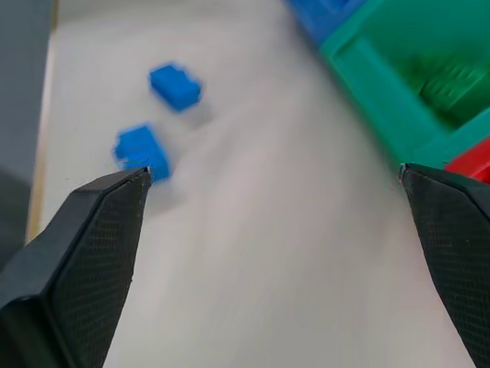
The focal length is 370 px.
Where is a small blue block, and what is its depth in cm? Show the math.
Pixel: (170, 81)
Opposite edges: (158, 68), (194, 104)
Span in pixels = √((194 − 158)² + (104 − 68)²) = 51 px
True span ≈ 3.4 cm
Distance = focal length × true span / span in pixels = 370 × 3.4 / 51 = 24.7 cm
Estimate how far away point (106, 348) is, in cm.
7.0
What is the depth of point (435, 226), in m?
0.085
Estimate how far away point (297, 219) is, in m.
0.198
